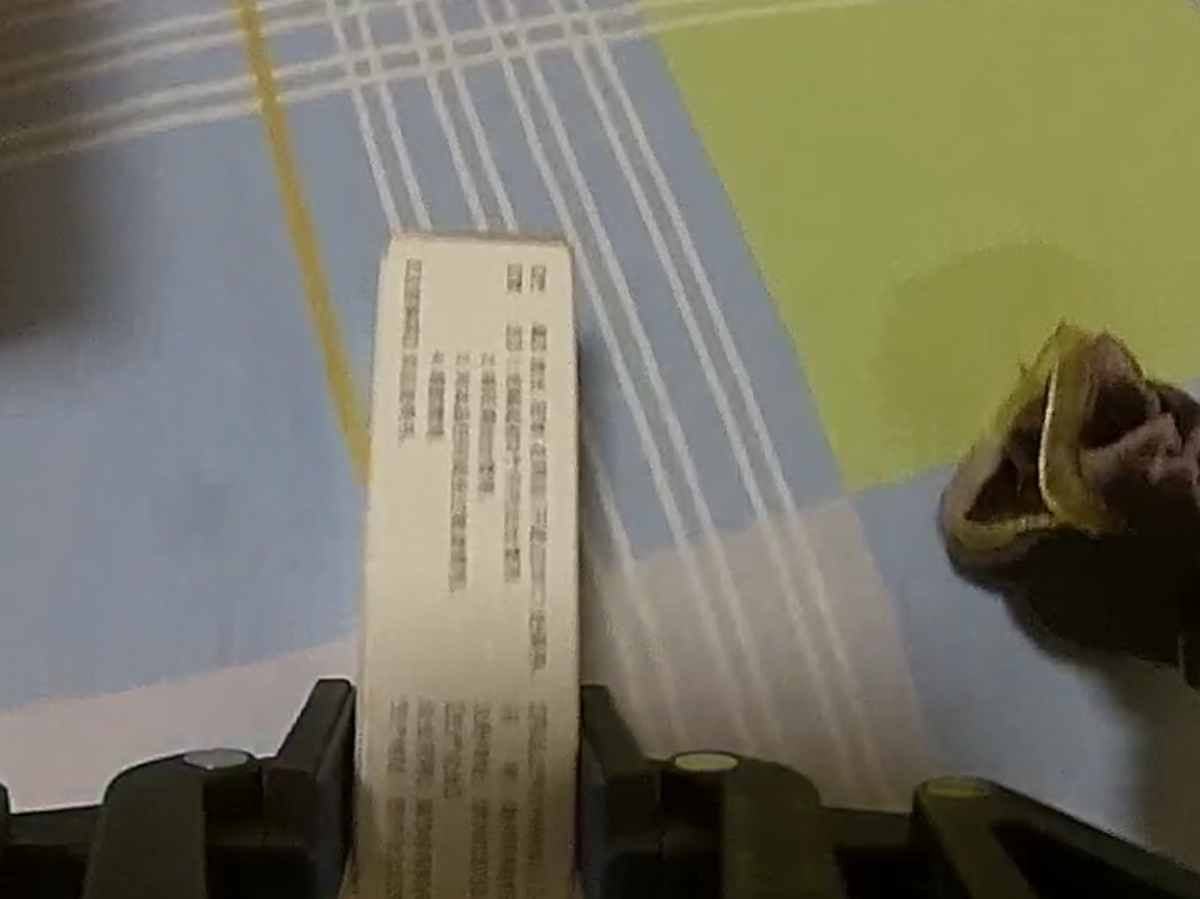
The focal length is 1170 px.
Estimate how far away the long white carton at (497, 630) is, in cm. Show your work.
Physical size ≈ 2.5 cm
Edges: (362, 627), (578, 632)
Size in the image = sqrt((578 - 362)^2 + (632 - 627)^2) = 216 px
Distance from the camera = focal length * physical size / size in the image = 1170 * 2.5 / 216 = 13.5 cm
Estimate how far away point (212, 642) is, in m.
0.172
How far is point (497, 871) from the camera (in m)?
0.127
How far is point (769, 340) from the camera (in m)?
0.196
